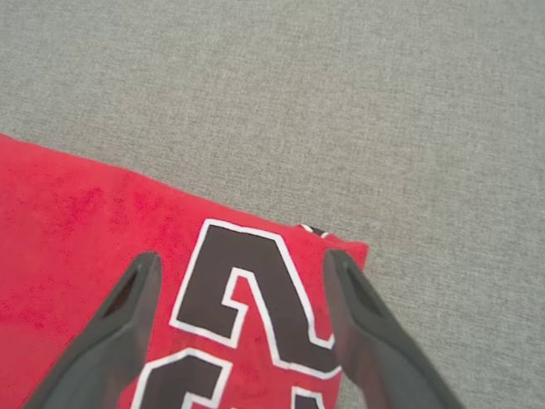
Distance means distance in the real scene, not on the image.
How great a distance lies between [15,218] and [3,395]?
77 millimetres

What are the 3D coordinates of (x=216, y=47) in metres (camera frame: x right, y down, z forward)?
(-0.035, -0.096, 0.252)

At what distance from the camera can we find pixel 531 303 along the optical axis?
0.636ft

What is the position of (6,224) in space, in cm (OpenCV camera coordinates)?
(-12.0, 0.9, 17.1)

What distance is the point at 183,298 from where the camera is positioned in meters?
0.149

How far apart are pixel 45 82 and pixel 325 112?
170 mm

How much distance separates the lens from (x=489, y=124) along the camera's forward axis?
0.232m

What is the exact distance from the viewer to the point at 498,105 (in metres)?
0.238

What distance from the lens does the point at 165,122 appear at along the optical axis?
22.8cm

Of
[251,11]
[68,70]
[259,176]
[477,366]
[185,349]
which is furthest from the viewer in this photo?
[251,11]

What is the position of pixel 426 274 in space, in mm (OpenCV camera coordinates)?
(71, 33, 197)

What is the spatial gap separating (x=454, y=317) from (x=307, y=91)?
0.457ft

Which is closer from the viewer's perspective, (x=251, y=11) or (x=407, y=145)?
(x=407, y=145)

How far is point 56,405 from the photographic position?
0.060m

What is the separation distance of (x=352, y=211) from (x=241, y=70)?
0.351 ft

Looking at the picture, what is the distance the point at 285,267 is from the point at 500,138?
151 mm

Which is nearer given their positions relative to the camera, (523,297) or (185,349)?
(185,349)

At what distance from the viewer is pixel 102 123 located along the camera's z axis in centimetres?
22.7

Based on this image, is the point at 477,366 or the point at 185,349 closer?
the point at 185,349

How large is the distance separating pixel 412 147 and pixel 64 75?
0.680 ft

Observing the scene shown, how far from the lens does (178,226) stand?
16.3cm

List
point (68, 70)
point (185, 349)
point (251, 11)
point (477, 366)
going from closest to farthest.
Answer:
point (185, 349)
point (477, 366)
point (68, 70)
point (251, 11)

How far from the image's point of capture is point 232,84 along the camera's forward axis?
0.786ft
